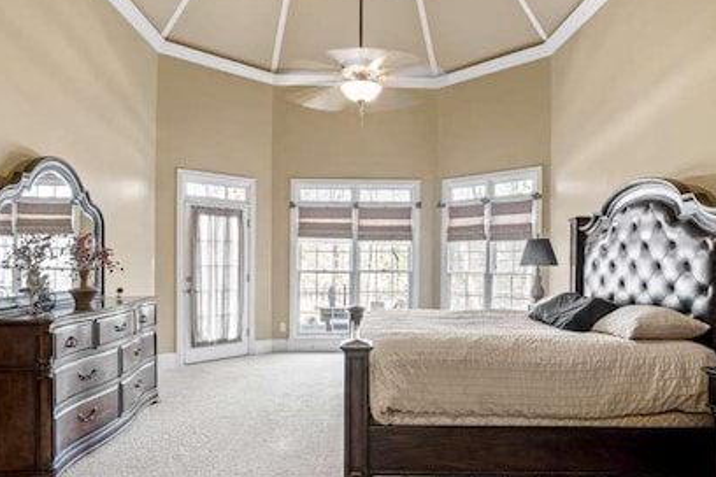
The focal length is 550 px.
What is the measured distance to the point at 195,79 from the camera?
21.0 ft

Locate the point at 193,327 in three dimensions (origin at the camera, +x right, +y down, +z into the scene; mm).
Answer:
(-1884, 1024, 6296)

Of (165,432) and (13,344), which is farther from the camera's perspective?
(165,432)

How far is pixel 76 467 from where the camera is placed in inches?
128

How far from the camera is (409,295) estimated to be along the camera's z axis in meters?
7.11

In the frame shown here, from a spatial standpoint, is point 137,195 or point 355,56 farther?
point 355,56

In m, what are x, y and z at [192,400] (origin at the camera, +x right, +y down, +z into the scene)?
(-1.44, 1.41, 4.73)

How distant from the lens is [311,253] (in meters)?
7.21

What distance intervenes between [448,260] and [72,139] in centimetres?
437

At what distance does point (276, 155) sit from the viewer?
7.08 meters

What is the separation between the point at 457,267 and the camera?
6866 mm

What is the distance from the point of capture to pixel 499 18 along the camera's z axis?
20.1 ft

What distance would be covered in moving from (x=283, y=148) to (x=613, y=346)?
503 centimetres

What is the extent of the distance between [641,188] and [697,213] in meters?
0.65

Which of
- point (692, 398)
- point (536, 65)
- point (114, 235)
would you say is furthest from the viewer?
point (536, 65)

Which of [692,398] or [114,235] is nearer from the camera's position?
[692,398]

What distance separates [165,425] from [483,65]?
5.19 metres

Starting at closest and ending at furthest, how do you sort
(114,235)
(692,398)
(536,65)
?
(692,398) → (114,235) → (536,65)

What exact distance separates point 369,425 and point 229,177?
442 centimetres

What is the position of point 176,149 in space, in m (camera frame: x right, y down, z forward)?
(-2.04, -0.98, 6.24)

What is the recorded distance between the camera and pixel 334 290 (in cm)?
722

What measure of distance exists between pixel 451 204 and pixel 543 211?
48.5 inches

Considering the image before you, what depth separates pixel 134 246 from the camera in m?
5.48
